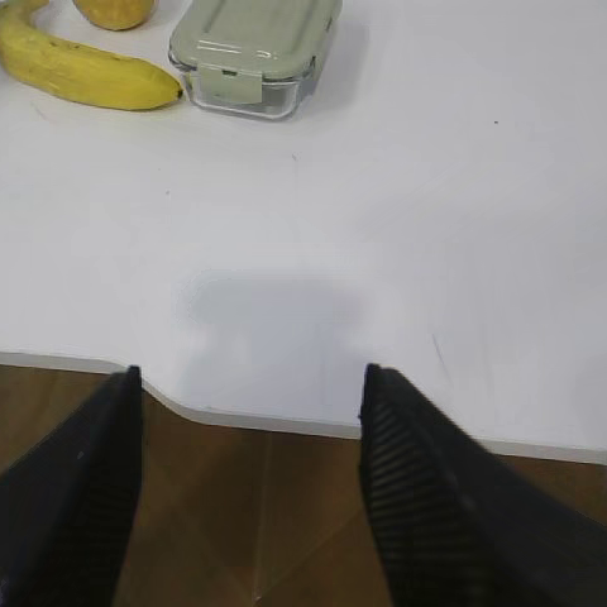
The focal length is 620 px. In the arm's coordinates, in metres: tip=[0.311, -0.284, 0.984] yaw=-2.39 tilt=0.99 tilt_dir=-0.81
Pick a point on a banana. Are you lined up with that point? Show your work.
Banana: at (79, 72)
Going straight down, the gripper lands at: (248, 562)
Offset right in the image: about -0.119 m
Offset up in the image: about 0.326 m
Image right, in the arm's axes = (cos(yaw), sin(yaw)) = (cos(-2.39), sin(-2.39)) = (-0.731, -0.683)
Image up, in the arm's axes = (-sin(yaw), cos(yaw)) = (0.683, -0.731)
Move = offset right * image right + offset up * image up = -0.119 * (-0.731, -0.683) + 0.326 * (0.683, -0.731) = (0.310, -0.157) m
Target = tip + move = (0.311, -0.284) + (0.310, -0.157) = (0.621, -0.441) m
Distance to move = sqrt(0.310^2 + (-0.157)^2) = 0.347 m
Lined up (within 0.02 m)? 0.347 >= 0.02, so no
